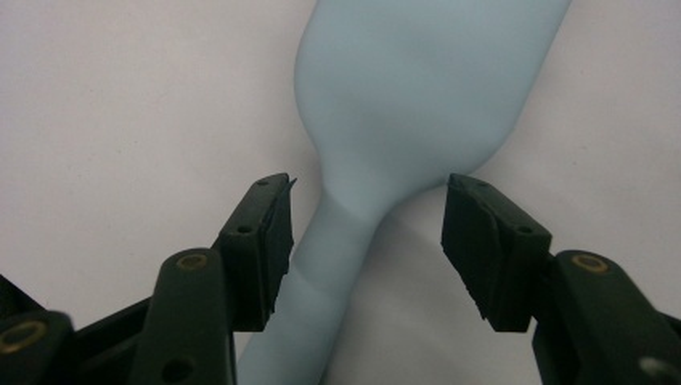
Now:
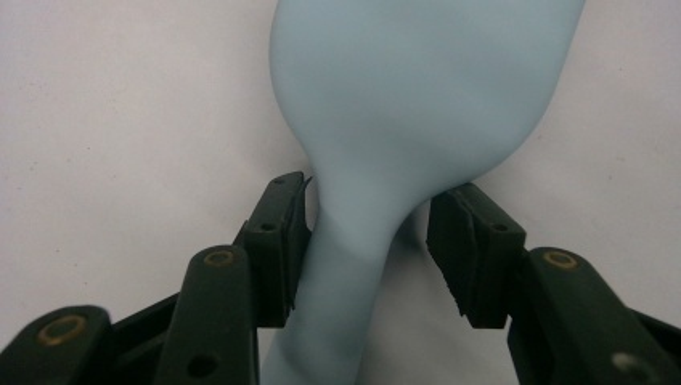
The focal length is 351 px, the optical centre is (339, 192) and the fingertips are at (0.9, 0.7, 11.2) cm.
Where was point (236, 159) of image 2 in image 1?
[256, 150]
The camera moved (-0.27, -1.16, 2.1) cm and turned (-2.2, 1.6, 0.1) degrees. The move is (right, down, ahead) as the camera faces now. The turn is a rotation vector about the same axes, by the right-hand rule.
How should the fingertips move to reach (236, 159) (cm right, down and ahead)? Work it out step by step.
Same point in image 1: (256, 150)
Lens distortion: small
Corrected for the turn = (256, 150) rotated by (2.2, -1.6, -0.1) degrees = (245, 136)
Shift in y = 136 - 159 = -23 px
Pixels from centre = 136 - 192 = -56 px
Depth = (focal length * move down - pixels from centre * move ahead) / shift = (351 * (-1.16) - (-56) * 2.1) / (-23) = (-407.16 - (-117.6)) / (-23) = -289.56 / (-23) = 12.6 cm
Right of the camera = (x - centre x) * depth / focal length = (236 - 339) * 12.6 / 351 = -3.7 cm
Down from the camera = (y - centre y) * depth / focal length = (159 - 192) * 12.6 / 351 = -1.2 cm
From the fingertips = (right, down, depth) - fingertips = (-3.7, -1.2, 12.6) - (0.9, 0.7, 11.2) = (-4.6, -1.9, 1.4) cm
Is that point where the fingertips would close? no
